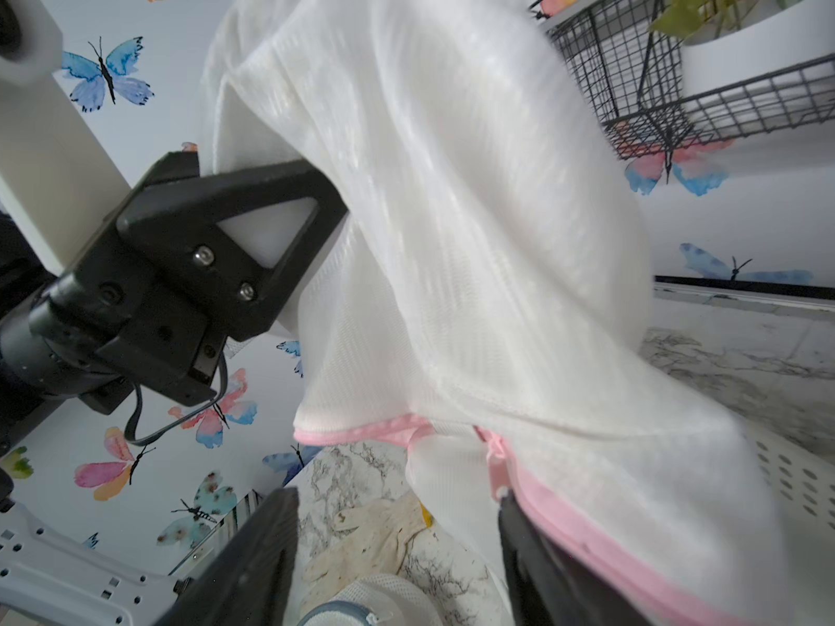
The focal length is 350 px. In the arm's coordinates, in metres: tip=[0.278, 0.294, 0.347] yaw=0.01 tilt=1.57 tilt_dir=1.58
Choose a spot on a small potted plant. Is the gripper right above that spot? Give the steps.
Small potted plant: pixel (743, 37)
Where the gripper would land: below the image
Error right in the image ≈ 0.270 m
Error up in the image ≈ 0.221 m
Image right, in the arm's axes = (cos(yaw), sin(yaw)) = (cos(0.01), sin(0.01)) = (1.000, 0.010)
Image up, in the arm's axes = (-sin(yaw), cos(yaw)) = (-0.010, 1.000)
Move = error right * image right + error up * image up = 0.270 * (1.000, 0.010) + 0.221 * (-0.010, 1.000) = (0.268, 0.224) m
Target = tip + move = (0.278, 0.294) + (0.268, 0.224) = (0.546, 0.518) m
Length of the move = sqrt(0.268^2 + 0.224^2) = 0.349 m
Lined up (within 0.02 m)? 0.349 >= 0.02, so no
